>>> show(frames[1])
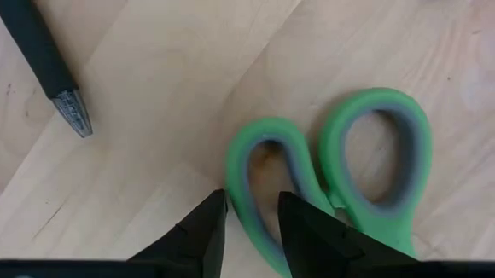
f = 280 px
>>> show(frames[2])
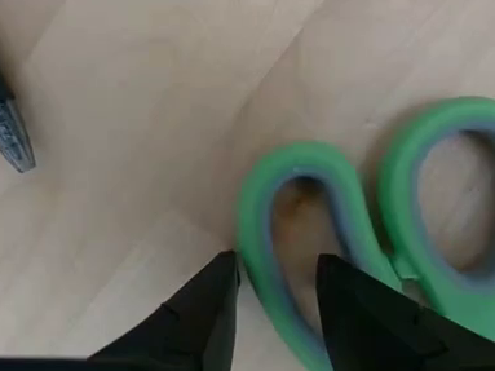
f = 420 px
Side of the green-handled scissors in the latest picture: right.
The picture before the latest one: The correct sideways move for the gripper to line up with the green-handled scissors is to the right.
